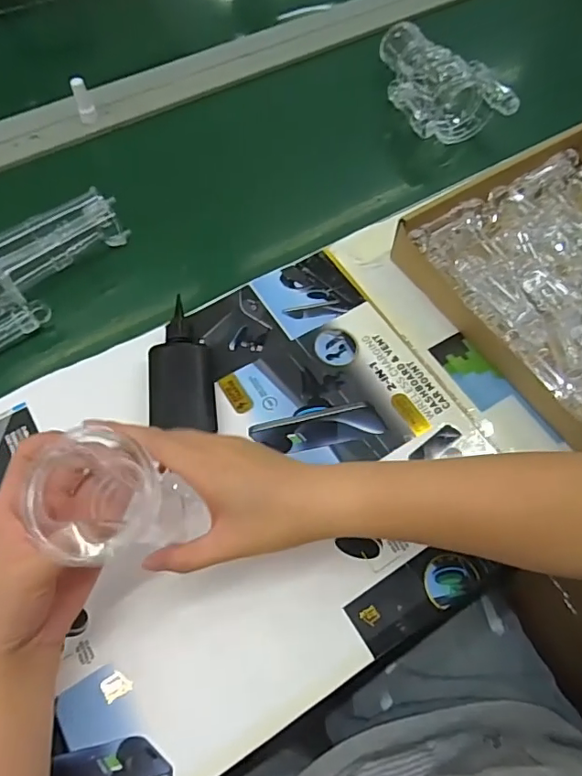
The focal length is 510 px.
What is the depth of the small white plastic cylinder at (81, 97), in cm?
61.6
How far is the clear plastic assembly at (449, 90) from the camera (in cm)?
64.5
